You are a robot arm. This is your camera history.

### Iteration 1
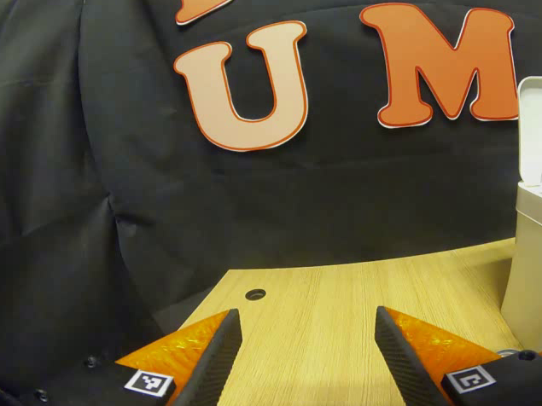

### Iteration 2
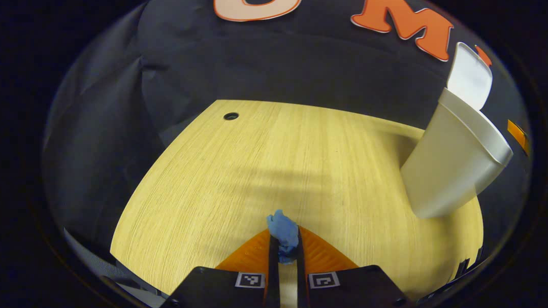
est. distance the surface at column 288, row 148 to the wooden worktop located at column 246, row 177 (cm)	10.6
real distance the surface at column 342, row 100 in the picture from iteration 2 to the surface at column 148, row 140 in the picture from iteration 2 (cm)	70.9
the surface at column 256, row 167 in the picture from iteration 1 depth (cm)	62.1
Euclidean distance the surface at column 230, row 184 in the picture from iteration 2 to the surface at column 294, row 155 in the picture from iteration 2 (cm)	13.2
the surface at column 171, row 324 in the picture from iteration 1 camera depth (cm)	64.6
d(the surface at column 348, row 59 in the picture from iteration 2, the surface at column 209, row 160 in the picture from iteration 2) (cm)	39.9
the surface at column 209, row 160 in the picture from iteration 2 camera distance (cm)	29.4
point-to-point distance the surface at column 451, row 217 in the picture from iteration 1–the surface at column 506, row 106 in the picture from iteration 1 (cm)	33.8
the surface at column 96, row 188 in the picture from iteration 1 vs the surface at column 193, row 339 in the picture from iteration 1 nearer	surface at column 193, row 339 in the picture from iteration 1
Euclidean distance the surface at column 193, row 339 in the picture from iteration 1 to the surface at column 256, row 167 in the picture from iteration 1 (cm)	53.4
